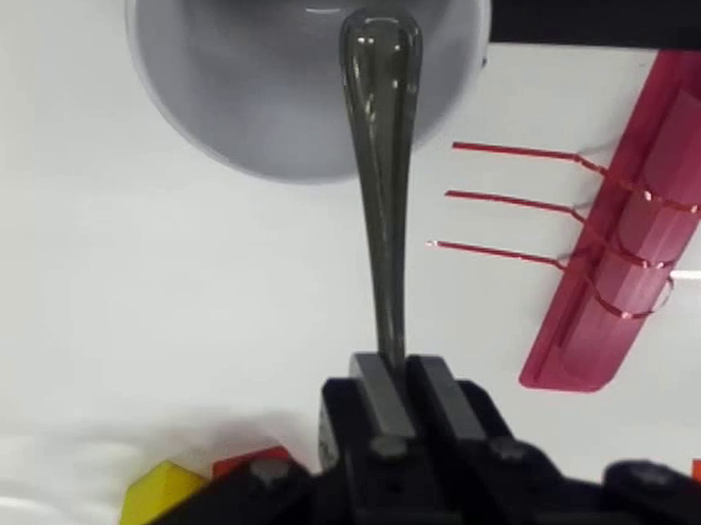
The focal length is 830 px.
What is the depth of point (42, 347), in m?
0.451
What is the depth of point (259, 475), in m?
0.120
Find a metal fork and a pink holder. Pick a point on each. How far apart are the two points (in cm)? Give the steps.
Metal fork: pixel (382, 150), depth: about 18.1 cm
Pink holder: pixel (658, 223), depth: about 32.6 cm
Offset in the image plane: about 13.4 cm
Depth offset = 32.6 - 18.1 = 14.5 cm
Total distance = sqrt(offset in the image plane^2 + depth offset^2) = sqrt(13.4^2 + 14.5^2) = 19.7 cm
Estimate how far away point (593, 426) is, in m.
0.457
